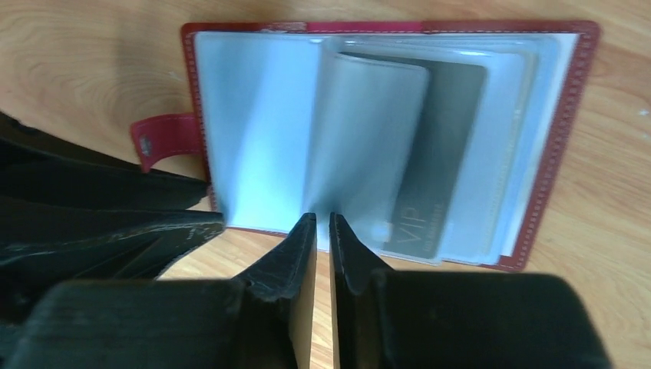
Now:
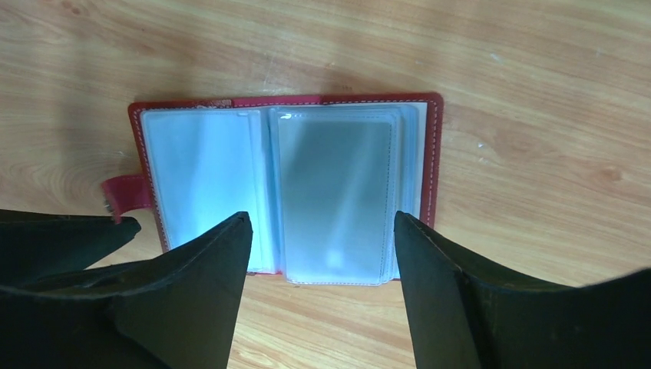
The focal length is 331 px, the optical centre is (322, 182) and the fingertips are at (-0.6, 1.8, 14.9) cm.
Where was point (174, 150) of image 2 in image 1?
[229, 84]
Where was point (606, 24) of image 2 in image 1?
out of view
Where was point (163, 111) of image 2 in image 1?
[221, 34]
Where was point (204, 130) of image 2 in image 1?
[266, 60]
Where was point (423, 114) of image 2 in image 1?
[566, 52]
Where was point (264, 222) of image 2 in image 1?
[314, 182]
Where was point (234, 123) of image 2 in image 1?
[303, 53]
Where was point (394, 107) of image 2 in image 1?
[527, 38]
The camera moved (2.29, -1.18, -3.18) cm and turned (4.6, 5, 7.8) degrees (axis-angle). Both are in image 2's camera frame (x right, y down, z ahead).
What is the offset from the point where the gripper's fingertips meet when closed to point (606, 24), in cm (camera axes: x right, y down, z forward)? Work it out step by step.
Same point in image 1: out of view, so can't triangulate
Depth: about 13.6 cm
Right of the camera: about 11.8 cm
Down from the camera: about -6.6 cm
From the fingertips = (right, down, depth) - fingertips = (11.8, -6.6, 13.6) - (-0.6, 1.8, 14.9) = (12.4, -8.4, -1.3) cm
Between the fingers? no
